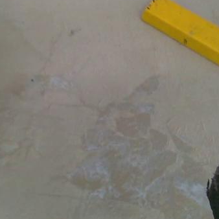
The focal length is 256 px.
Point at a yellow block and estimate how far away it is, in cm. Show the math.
Pixel: (190, 29)
Edge pixels: (182, 43), (198, 15)
Size in pixels = √((198 - 182)² + (43 - 15)²) = 32 px
Real size ≈ 3.2 cm
Distance = focal length × real size / size in pixels = 256 × 3.2 / 32 = 25.6 cm
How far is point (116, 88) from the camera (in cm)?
21.9
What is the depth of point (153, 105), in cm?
21.4
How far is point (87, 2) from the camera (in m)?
0.26
